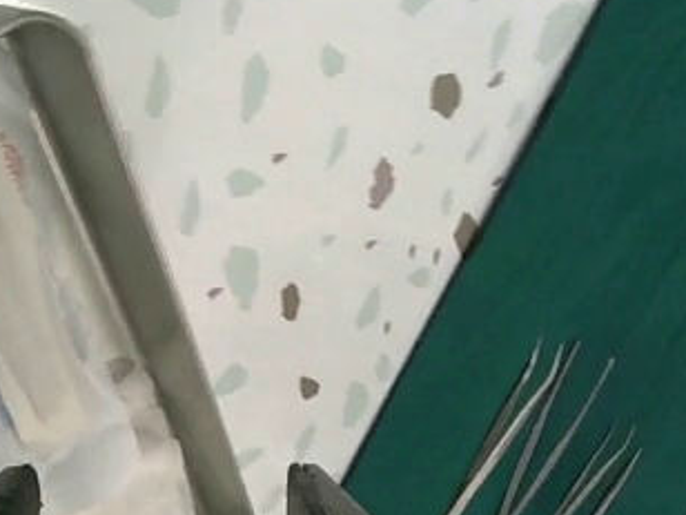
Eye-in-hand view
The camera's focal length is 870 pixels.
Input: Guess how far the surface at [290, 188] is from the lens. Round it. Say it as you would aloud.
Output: ten inches
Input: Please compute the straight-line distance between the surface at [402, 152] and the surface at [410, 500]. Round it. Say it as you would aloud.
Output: six inches
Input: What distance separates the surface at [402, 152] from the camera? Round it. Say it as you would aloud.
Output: twelve inches
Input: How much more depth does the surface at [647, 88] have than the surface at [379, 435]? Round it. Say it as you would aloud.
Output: three inches
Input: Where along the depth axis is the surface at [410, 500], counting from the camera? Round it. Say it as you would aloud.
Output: fifteen inches
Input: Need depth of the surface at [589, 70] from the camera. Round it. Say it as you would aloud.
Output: fifteen inches
